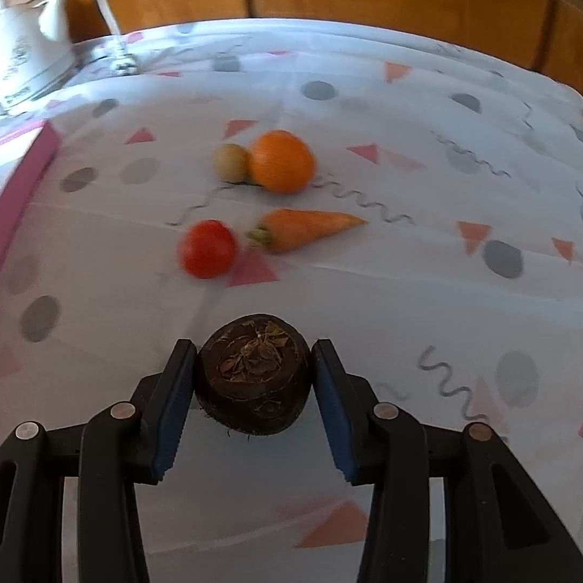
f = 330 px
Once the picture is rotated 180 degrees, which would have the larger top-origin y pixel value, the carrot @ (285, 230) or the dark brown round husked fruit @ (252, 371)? the carrot
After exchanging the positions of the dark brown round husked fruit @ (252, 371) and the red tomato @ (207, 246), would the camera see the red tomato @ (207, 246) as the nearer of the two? yes
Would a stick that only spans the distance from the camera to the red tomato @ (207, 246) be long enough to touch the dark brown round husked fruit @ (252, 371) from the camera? yes
